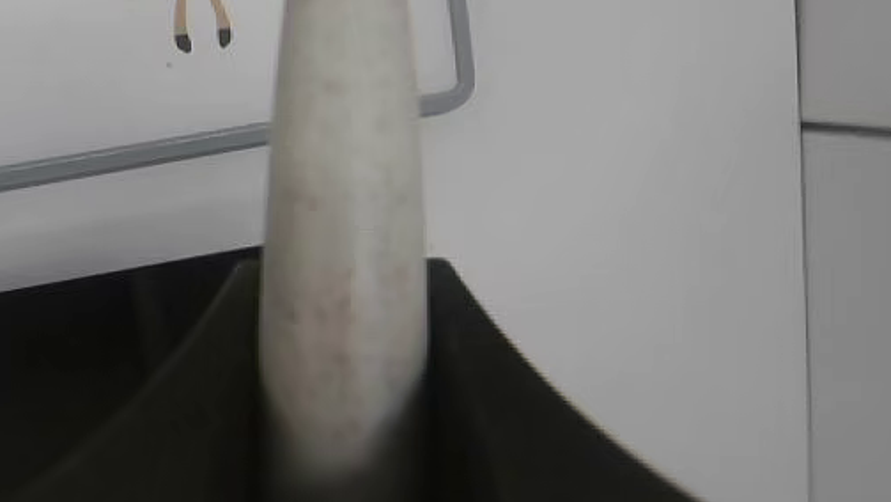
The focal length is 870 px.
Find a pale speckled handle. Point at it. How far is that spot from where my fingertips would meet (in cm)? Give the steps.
Where the fingertips would meet: pixel (346, 332), depth: about 12.1 cm
Pale speckled handle: pixel (344, 254), depth: about 8.7 cm
Ahead = object depth - fingertip depth = 8.7 - 12.1 = -3.4 cm
Right of the fingertips: about 0.0 cm
Down from the fingertips: about -1.5 cm
Distance = sqrt(ahead^2 + right^2 + down^2) = sqrt((-3.4)^2 + 0.0^2 + (-1.5)^2) = 3.7 cm
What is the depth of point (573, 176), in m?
0.389
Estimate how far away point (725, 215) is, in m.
0.416
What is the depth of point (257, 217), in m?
0.347
